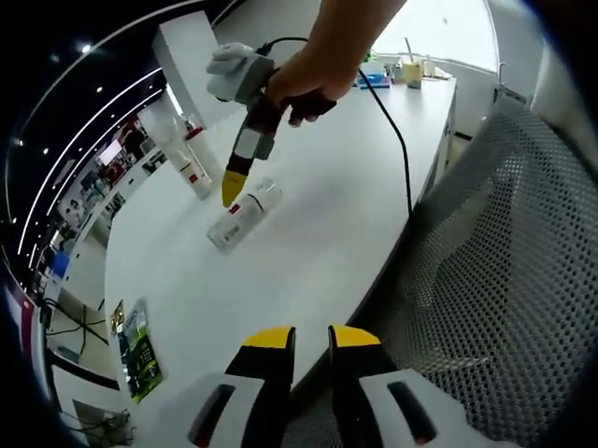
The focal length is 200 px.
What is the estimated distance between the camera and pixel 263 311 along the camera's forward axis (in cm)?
18.2

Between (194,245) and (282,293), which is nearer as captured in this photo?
(282,293)

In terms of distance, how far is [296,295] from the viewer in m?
0.184

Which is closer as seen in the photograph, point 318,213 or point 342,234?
point 342,234

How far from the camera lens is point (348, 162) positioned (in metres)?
0.299

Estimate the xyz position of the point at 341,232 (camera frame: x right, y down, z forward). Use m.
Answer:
(0.037, -0.003, 0.217)

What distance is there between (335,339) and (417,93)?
840mm

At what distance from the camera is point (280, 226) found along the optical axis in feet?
0.815

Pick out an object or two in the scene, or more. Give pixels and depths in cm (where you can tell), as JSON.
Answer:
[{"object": "green flat packet", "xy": [138, 350]}, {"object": "standing group", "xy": [192, 163], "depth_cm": 31.4}, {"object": "grey mesh chair", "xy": [505, 281]}, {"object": "black cable", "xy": [404, 149]}]

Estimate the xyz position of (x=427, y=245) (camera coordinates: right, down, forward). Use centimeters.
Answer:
(12.2, 0.9, 17.6)

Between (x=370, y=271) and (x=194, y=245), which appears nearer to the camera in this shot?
(x=370, y=271)

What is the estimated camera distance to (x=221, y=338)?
0.172 metres

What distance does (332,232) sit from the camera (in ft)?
0.722

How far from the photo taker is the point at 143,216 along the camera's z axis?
1.494ft

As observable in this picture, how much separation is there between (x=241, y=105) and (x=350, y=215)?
3.138m

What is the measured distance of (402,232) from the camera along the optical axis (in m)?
0.195

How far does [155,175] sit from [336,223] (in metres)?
0.976

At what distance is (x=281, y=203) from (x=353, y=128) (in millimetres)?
263
